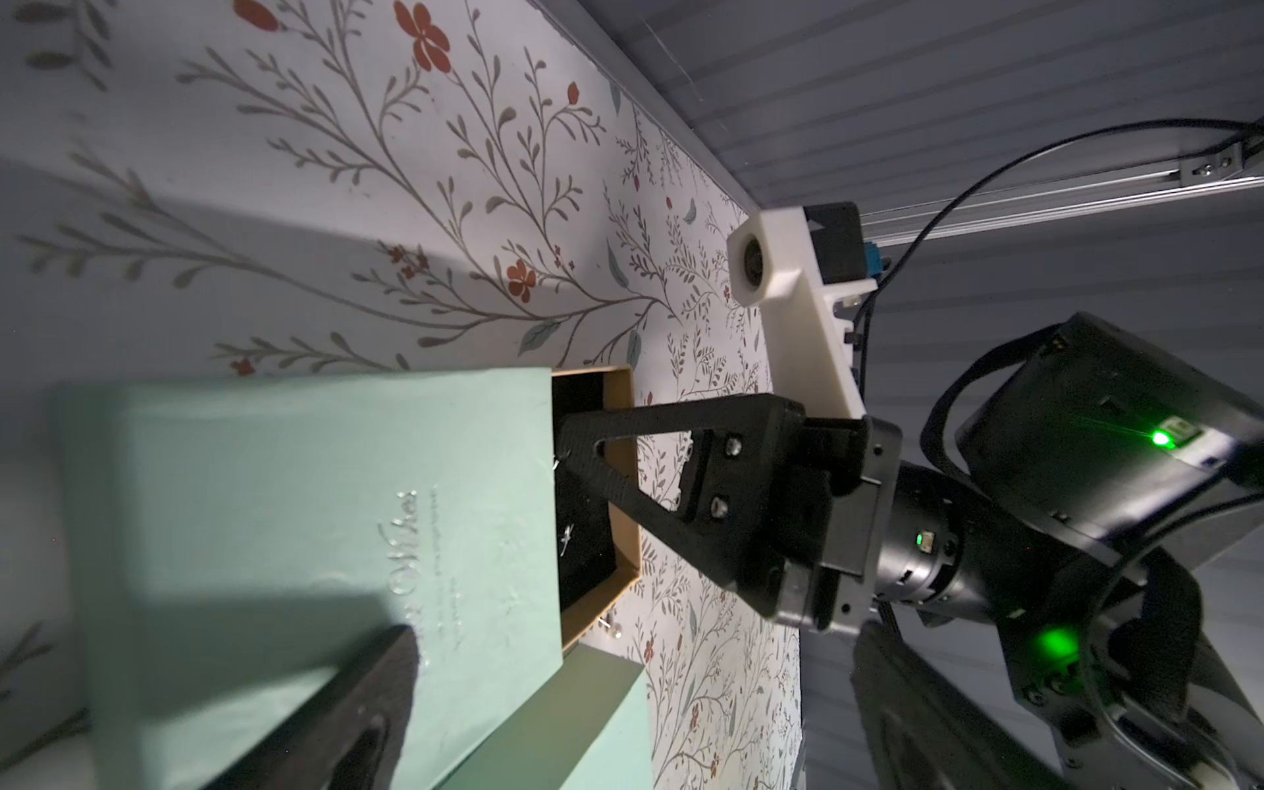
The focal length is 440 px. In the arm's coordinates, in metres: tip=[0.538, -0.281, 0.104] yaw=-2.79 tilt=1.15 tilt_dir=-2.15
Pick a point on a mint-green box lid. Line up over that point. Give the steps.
Mint-green box lid: at (283, 514)
Where the gripper would land: (485, 609)
Gap right in the picture: about -0.048 m
Gap up in the picture: about 0.028 m
Picture right, in the arm's axes = (cos(yaw), sin(yaw)) = (cos(-2.79), sin(-2.79)) = (-0.939, -0.344)
Picture up, in the arm's axes = (-sin(yaw), cos(yaw)) = (0.344, -0.939)
Move = gap right * picture right + gap up * picture up = -0.048 * (-0.939, -0.344) + 0.028 * (0.344, -0.939) = (0.055, -0.010) m
Target = tip + move = (0.538, -0.281) + (0.055, -0.010) = (0.593, -0.291) m
Length of the move = sqrt(0.055^2 + (-0.010)^2) = 0.056 m
Lined up already (within 0.02 m)? 0.056 >= 0.02, so no
